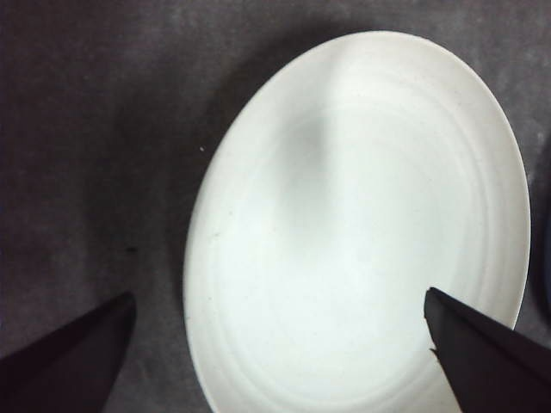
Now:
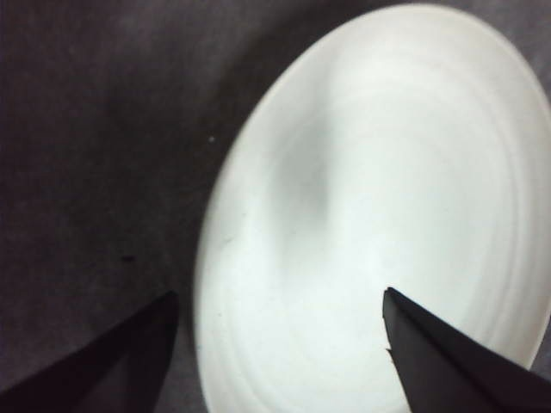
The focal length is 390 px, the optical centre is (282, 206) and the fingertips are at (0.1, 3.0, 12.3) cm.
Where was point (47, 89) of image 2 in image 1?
[66, 110]
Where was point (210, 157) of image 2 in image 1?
[200, 164]
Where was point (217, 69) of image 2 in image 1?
[206, 90]
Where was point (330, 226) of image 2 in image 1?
[311, 223]
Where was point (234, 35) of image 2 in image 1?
[221, 63]
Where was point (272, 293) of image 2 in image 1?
[256, 282]
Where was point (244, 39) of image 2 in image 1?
[228, 65]
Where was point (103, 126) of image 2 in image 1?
[111, 139]
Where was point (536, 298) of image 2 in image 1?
[508, 292]
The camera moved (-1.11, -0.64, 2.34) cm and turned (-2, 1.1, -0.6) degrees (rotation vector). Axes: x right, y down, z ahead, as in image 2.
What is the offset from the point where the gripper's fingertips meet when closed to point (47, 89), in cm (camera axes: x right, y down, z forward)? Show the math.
Same point in image 1: (66, 110)
Lens distortion: small
With the camera's turn undone = (66, 110) rotated by (2, -1.1, 0.6) degrees = (55, 92)
Disparity in x = 55 − 47 = 8 px, too small to triangulate
Depth by eye ≈ 11.1 cm
Right of the camera = (x − centre x) × depth / focal length = (47 − 282) × 11.1 / 390 = -6.7 cm
Down from the camera = (y − centre y) × depth / focal length = (89 − 206) × 11.1 / 390 = -3.3 cm
From the fingertips = (right, down, depth) − fingertips = (-6.7, -3.3, 11.1) − (0.1, 3.0, 12.3) = (-6.8, -6.3, -1.2) cm
Between the fingers? no
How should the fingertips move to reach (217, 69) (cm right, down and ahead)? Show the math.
Same point in image 1: (206, 90)
Lens distortion: small
With the camera's turn undone = (206, 90) rotated by (2, -1.1, 0.6) degrees = (199, 74)
Disparity in x = 199 − 217 = -18 px
Pixels from centre = 199 − 282 = -83 px
Depth = (focal length × move right − pixels from centre × move ahead) / disparity = (390 × (-1.11) − (-83) × 2.34) / (-18) = (-432.9 − (-194.22)) / (-18) = -238.68 / (-18) = 13.3 cm
Right of the camera = (x − centre x) × depth / focal length = (217 − 282) × 13.3 / 390 = -2.2 cm
Down from the camera = (y − centre y) × depth / focal length = (69 − 206) × 13.3 / 390 = -4.7 cm
From the fingertips = (right, down, depth) − fingertips = (-2.2, -4.7, 13.3) − (0.1, 3.0, 12.3) = (-2.3, -7.7, 1.0) cm
Between the fingers? no
